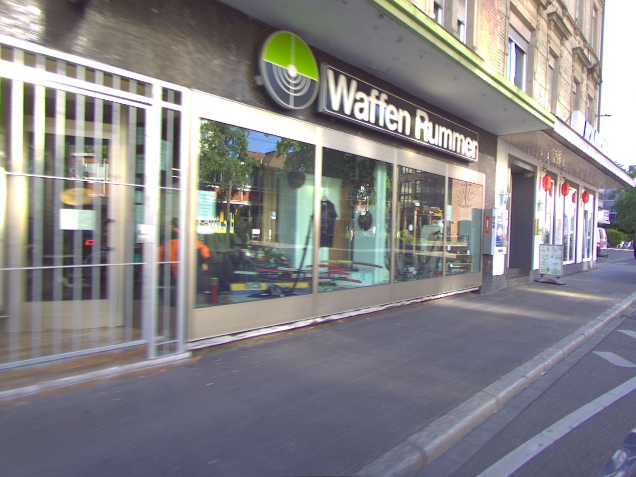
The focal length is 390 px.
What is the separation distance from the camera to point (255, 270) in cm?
572

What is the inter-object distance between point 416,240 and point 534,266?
511 centimetres

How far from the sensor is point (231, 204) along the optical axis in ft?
32.8

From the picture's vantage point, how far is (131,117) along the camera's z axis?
3581 millimetres

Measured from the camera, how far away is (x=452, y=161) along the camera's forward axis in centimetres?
776

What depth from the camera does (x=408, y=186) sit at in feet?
32.8

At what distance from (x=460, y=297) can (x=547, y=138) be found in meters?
4.71

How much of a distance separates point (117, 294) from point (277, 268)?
2169mm

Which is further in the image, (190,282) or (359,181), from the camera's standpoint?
(359,181)

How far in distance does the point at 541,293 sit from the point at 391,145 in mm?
5489

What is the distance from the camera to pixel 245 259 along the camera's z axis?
597cm

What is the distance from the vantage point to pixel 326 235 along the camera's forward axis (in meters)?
6.64

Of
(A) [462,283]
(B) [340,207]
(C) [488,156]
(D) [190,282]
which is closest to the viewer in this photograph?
(D) [190,282]

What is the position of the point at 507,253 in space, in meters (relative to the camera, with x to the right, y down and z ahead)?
(4.91, 0.37, 10.09)

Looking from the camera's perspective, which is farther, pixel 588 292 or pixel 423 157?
pixel 588 292

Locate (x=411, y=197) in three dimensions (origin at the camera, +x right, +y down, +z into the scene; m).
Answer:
(2.52, -1.05, 10.58)

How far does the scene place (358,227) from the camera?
6.83 meters

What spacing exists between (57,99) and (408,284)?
545 centimetres

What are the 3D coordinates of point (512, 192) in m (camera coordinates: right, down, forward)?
(5.97, -1.34, 11.94)

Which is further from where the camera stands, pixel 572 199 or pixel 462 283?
pixel 572 199

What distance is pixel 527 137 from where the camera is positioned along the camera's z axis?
9.77m

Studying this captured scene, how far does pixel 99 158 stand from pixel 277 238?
3.41 m

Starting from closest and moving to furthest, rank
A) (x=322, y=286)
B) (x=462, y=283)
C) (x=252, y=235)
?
(x=322, y=286)
(x=252, y=235)
(x=462, y=283)
